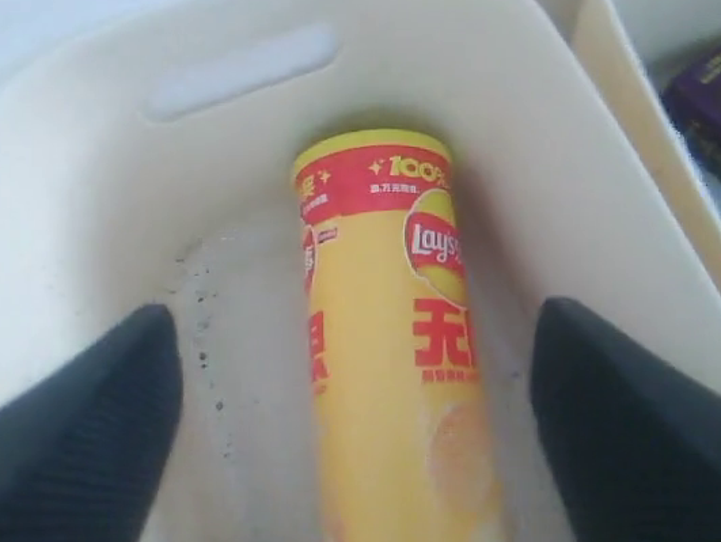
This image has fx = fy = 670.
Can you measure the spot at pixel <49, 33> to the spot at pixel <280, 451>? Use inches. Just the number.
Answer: 7.7
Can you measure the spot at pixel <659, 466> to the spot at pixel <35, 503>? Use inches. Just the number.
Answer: 2.5
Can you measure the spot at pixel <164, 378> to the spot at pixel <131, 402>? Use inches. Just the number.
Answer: 0.3
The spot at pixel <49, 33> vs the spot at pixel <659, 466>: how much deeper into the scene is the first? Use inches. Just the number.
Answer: 5.0
